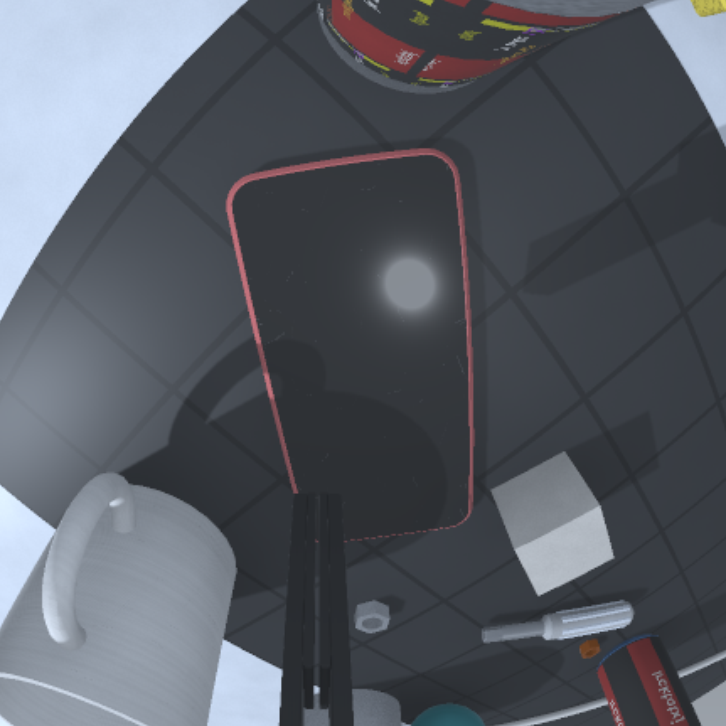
How far away does the screwdriver located at (566, 624) sit from the point where this was shot in meters? A rough figure will do. Just the number.

0.22

Using depth, how far is the nut located at (371, 610) from the phone located at (364, 332) in meters? A rough figure will do. Just the number.

0.14

Estimate depth: the nut located at (371, 610). Measure in meters. A rough figure will do. Just the number.

0.21

What depth does the camera see the mug located at (123, 639) at in meters? A rough figure will do. Just the number.

0.12

Compute the depth of the phone located at (364, 332) in camera coordinates. Measure in meters. A rough figure will do. Just the number.

0.15

Depth estimate for the block located at (553, 523), please. Measure in meters. A rough figure will do. Just the number.

0.16

